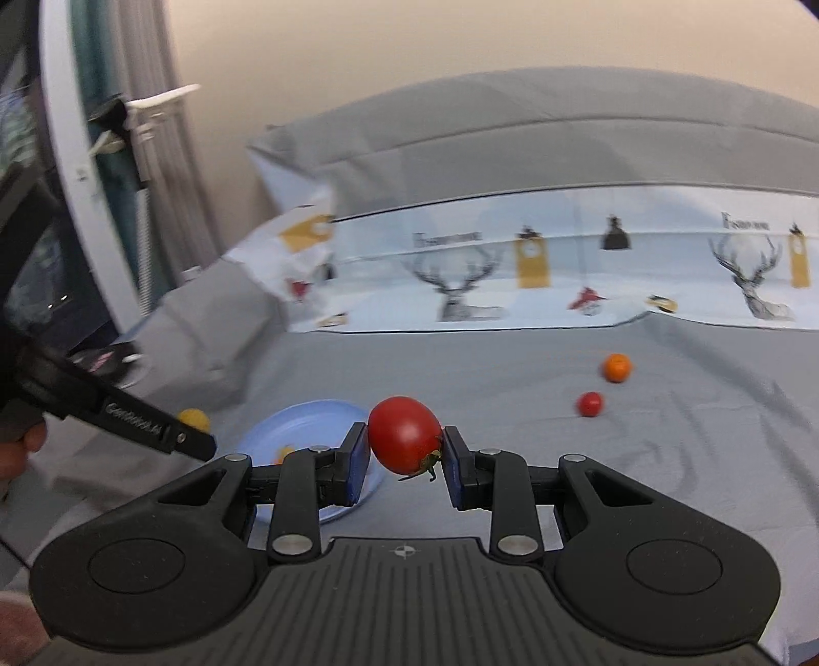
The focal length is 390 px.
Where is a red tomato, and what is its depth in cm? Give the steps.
Pixel: (402, 429)
Endpoints: (404, 396), (404, 474)
Apparent size = 474 - 396 = 78 px
True size ~ 2.8 cm
Depth = focal length * true size / apparent size = 390 * 2.8 / 78 = 14.0 cm
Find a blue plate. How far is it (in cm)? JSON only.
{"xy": [320, 421], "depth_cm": 49.2}
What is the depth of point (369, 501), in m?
0.384
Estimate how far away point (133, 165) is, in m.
0.670
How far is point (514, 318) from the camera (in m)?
0.638
